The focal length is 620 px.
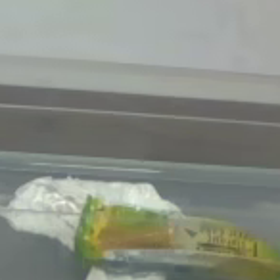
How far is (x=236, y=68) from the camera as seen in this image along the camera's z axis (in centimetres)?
64.3

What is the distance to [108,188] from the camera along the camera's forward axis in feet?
1.11

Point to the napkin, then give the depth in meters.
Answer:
[60, 204], 0.342 meters

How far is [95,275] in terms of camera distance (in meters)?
0.36

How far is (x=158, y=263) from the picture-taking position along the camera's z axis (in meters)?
0.37

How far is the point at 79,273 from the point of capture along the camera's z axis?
0.37 metres

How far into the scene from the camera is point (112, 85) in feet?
1.41

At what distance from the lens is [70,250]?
368 mm

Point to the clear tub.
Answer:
(183,192)

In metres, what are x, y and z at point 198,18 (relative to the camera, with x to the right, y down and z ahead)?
(0.049, -0.111, 0.608)

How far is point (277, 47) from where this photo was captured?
2.105 ft
